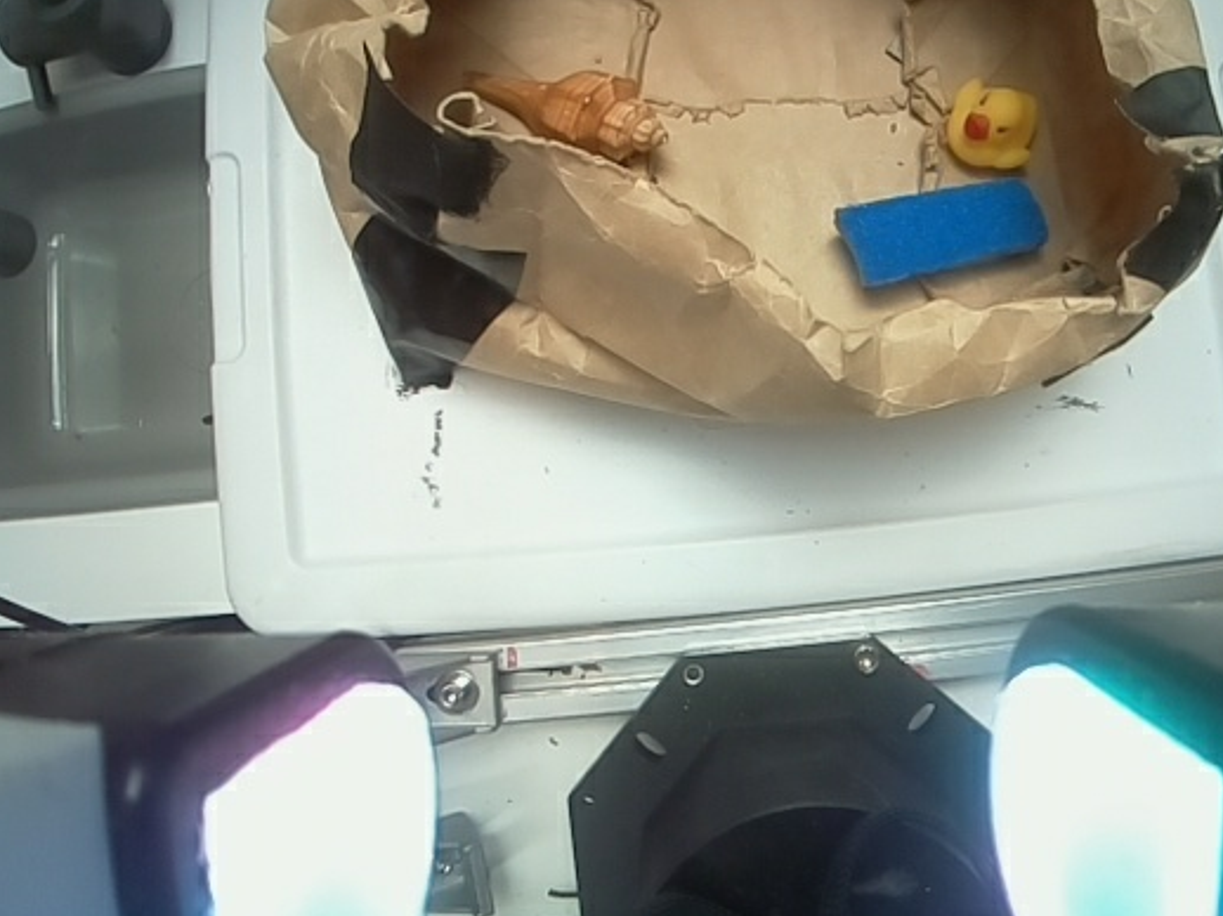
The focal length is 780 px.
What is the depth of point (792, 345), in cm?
17.4
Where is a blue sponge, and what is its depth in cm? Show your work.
Pixel: (903, 239)
Endpoints: (850, 249), (1041, 214)
Size in the image = √((1041 − 850)² + (249 − 214)²) = 194 px
Actual size ≈ 7.0 cm
Distance from the camera = focal length × actual size / size in the image = 780 × 7.0 / 194 = 28.1 cm
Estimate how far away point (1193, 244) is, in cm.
18.2
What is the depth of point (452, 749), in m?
0.29
